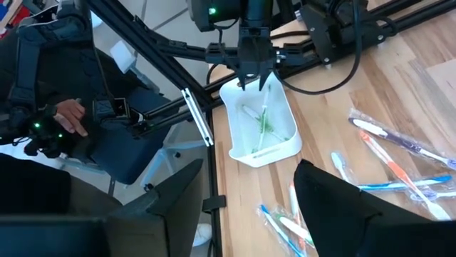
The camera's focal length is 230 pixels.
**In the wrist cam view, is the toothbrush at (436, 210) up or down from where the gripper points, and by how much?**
6.6 inches down.

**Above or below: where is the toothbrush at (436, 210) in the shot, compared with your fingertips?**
Below.

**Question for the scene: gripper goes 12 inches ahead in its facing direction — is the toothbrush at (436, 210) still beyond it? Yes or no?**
no

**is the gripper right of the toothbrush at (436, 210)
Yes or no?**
no

